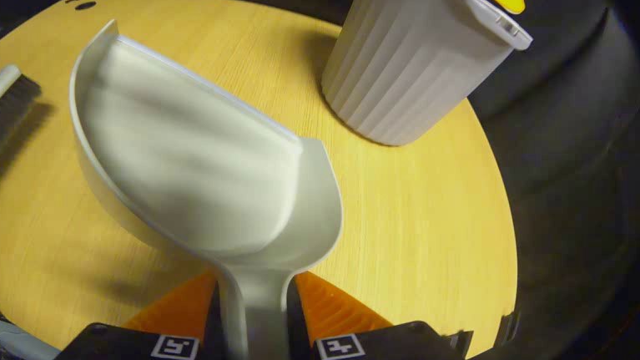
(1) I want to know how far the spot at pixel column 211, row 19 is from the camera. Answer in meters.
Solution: 0.479 m
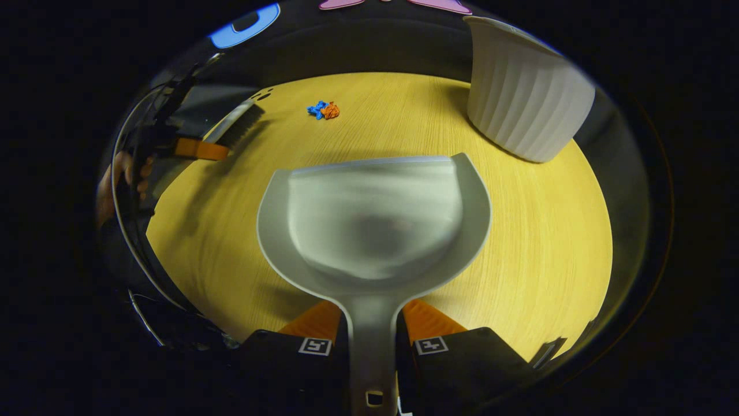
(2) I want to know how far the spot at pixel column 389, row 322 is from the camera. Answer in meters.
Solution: 0.093 m
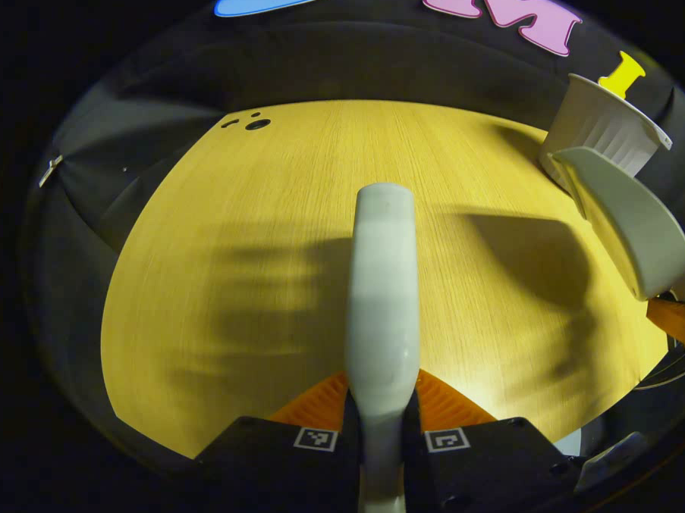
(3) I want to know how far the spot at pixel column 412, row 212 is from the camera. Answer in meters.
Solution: 0.136 m
